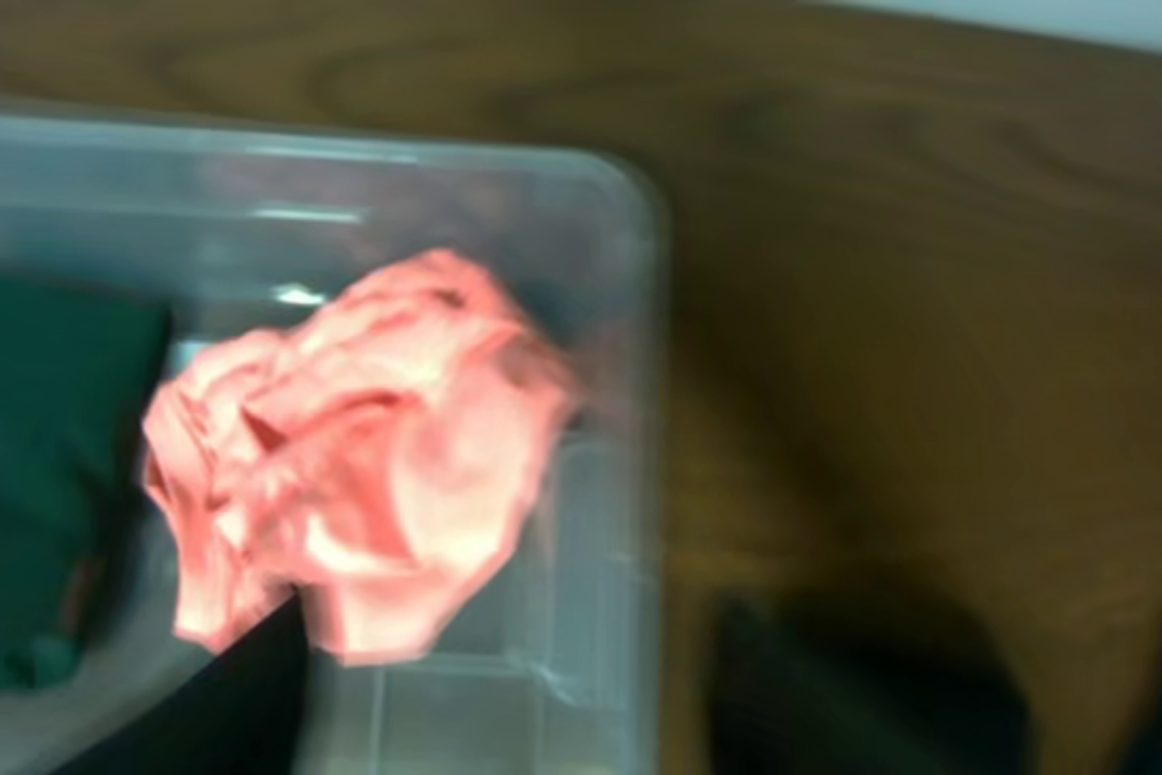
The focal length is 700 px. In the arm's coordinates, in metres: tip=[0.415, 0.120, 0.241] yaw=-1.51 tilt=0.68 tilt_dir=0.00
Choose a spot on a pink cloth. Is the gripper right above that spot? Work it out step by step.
Pink cloth: pixel (371, 474)
Spot straight below the gripper: (491, 587)
Error right in the picture ≈ -0.046 m
Error up in the picture ≈ 0.042 m
Picture right, in the arm's axes = (cos(yaw), sin(yaw)) = (cos(-1.51), sin(-1.51)) = (0.061, -0.998)
Picture up, in the arm's axes = (-sin(yaw), cos(yaw)) = (0.998, 0.061)
Move = error right * picture right + error up * picture up = -0.046 * (0.061, -0.998) + 0.042 * (0.998, 0.061) = (0.039, 0.048) m
Target = tip + move = (0.415, 0.120) + (0.039, 0.048) = (0.454, 0.168) m
Length of the move = sqrt(0.039^2 + 0.048^2) = 0.062 m
Lined up (within 0.02 m)? 0.062 >= 0.02, so no
